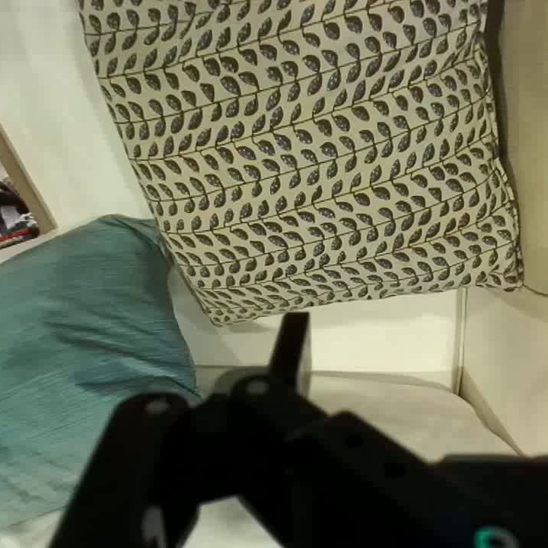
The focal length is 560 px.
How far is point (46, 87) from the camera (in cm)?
70.6
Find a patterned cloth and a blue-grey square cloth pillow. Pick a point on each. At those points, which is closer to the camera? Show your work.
Patterned cloth: pixel (303, 107), depth ≈ 55.9 cm
Blue-grey square cloth pillow: pixel (59, 339), depth ≈ 66.9 cm
Compare the depths: 55.9 < 66.9
Closer to the camera: patterned cloth
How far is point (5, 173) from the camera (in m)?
0.725
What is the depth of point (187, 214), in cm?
61.6
